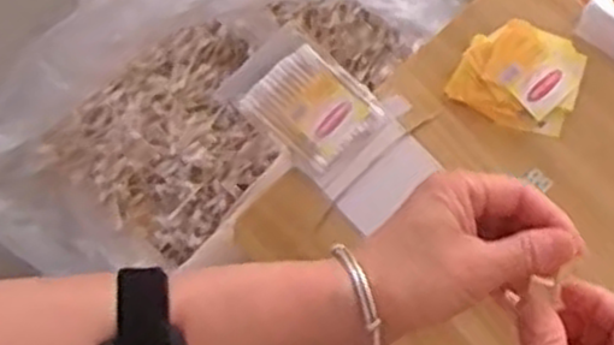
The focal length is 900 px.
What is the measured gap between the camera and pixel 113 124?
3.174 ft

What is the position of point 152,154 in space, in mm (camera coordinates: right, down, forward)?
(-150, -20, 935)

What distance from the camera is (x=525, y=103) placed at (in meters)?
0.523

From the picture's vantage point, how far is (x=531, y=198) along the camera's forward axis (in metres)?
0.420

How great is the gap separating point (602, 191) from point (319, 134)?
0.562 feet

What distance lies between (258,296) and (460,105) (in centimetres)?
20.2

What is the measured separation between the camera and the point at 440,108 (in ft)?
1.768

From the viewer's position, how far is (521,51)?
1.717 feet

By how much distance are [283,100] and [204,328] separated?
19.8cm

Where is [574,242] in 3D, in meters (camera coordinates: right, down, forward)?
(0.124, 0.033, 0.406)

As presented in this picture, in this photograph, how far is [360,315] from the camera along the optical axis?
39.5 cm

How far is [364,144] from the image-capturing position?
0.540 m

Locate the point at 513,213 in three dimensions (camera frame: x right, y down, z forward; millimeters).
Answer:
(99, 20, 422)

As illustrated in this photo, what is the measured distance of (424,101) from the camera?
0.541 meters

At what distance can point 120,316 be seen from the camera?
392mm

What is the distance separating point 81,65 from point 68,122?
0.060 metres
